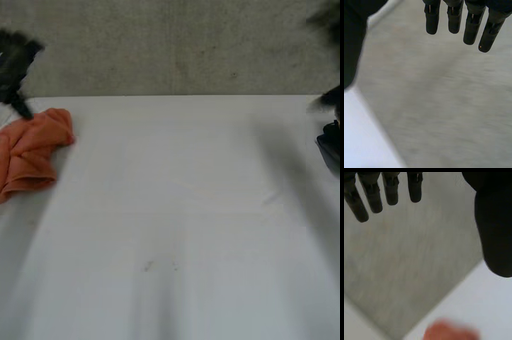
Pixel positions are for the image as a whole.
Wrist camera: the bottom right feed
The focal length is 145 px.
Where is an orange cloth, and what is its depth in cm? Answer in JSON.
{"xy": [451, 332], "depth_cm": 33.7}
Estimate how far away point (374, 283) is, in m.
0.587
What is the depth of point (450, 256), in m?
0.629
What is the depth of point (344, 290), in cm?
57.0
